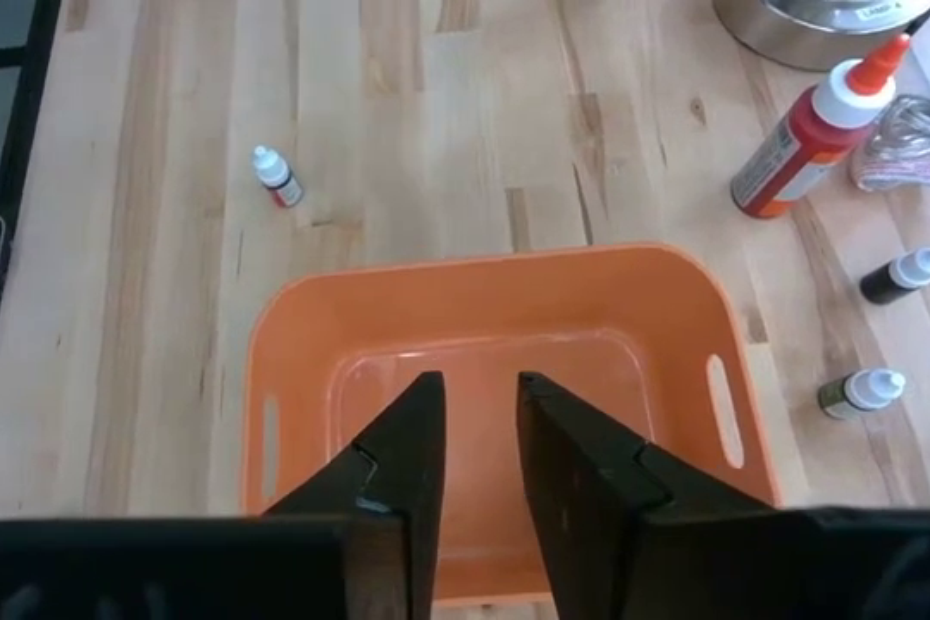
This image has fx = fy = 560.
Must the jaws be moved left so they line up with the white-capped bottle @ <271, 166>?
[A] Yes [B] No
[A] Yes
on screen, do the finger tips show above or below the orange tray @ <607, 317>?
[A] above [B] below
[B] below
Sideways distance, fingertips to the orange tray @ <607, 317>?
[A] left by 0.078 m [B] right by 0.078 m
[B] right by 0.078 m
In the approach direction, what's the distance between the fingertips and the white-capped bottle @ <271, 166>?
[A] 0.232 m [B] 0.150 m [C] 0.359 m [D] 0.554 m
[A] 0.232 m
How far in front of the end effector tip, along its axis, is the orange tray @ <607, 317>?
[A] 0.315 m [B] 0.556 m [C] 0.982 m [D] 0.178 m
[D] 0.178 m
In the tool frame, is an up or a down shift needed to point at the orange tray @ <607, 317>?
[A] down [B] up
[A] down
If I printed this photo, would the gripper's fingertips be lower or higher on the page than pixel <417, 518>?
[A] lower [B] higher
[B] higher
